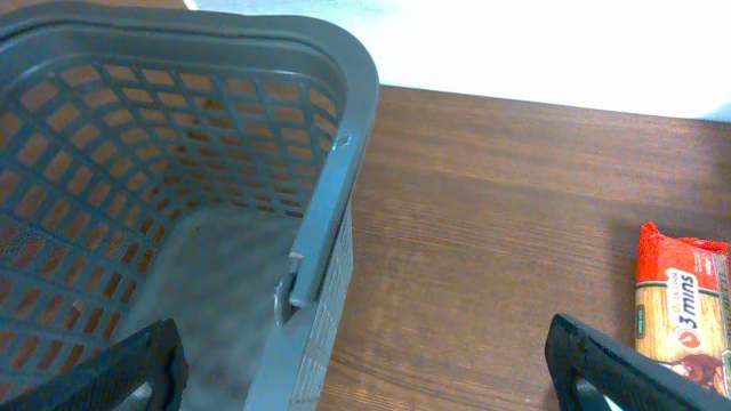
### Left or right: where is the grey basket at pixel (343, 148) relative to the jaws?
Hmm, left.

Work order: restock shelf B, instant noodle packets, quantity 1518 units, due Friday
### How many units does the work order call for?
1518 units

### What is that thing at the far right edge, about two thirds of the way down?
A red and yellow food packet

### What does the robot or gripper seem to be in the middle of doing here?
Possibly putting items into a basket

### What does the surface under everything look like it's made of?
Brown wood

